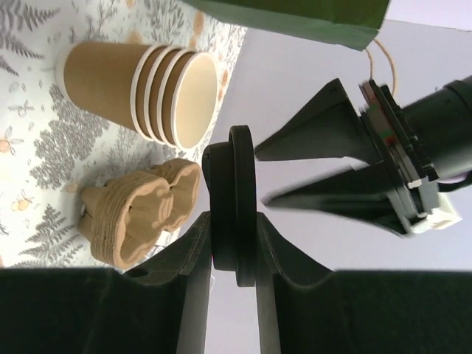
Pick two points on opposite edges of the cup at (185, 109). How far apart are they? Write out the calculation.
Physical span ≈ 7.6 cm
Opposite edges: (178, 146), (197, 53)
Span in pixels = sqrt((197 - 178)^2 + (146 - 53)^2) = 95 px
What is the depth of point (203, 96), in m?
0.29
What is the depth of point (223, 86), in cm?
70.1
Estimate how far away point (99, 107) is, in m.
0.26
